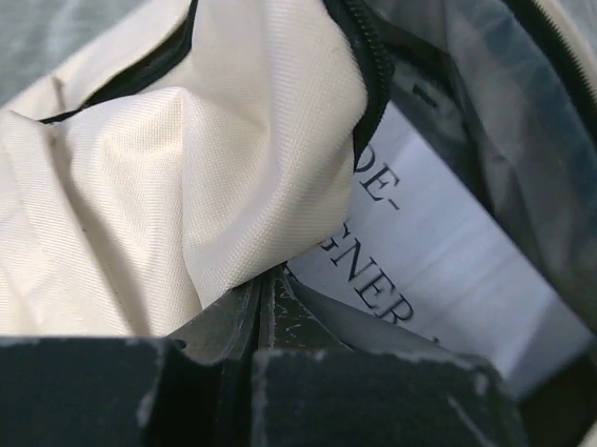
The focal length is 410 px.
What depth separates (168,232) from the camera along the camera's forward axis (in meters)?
0.174

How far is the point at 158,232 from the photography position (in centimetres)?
17.6

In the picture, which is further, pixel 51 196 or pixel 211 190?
pixel 51 196

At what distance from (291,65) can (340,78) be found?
0.015 meters

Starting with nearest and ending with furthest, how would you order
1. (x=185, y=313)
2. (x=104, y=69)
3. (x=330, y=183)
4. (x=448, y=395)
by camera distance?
(x=448, y=395) < (x=330, y=183) < (x=185, y=313) < (x=104, y=69)

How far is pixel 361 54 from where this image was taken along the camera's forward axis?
122 millimetres

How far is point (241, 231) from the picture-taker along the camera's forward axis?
4.72 inches

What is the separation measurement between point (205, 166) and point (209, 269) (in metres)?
0.038

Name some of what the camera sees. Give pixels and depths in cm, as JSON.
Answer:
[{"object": "student bag", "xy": [158, 176], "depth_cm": 17.9}, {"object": "white printed sheet", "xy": [442, 249], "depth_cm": 20.5}]

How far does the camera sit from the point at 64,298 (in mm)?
183

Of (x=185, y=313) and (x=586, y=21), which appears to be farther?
(x=586, y=21)

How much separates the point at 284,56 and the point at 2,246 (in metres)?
0.172

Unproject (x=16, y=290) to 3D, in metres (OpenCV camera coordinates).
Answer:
(-0.138, 0.033, 0.195)

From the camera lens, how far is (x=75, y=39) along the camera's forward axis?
0.943 feet

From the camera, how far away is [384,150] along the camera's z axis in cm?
20.9

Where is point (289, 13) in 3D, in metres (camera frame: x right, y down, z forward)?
(-0.003, -0.061, 0.118)

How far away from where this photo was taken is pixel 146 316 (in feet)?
0.561
